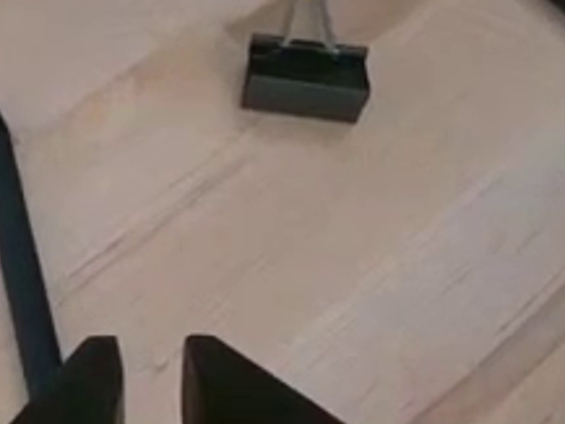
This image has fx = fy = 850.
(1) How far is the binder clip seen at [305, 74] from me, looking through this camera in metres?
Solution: 0.238 metres
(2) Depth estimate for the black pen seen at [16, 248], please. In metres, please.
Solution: 0.206 metres
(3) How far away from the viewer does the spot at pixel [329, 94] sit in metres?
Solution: 0.238 metres
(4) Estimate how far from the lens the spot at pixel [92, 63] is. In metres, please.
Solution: 0.240 metres
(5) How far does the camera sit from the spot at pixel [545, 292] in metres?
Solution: 0.238 metres
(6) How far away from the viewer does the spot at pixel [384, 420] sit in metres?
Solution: 0.215 metres
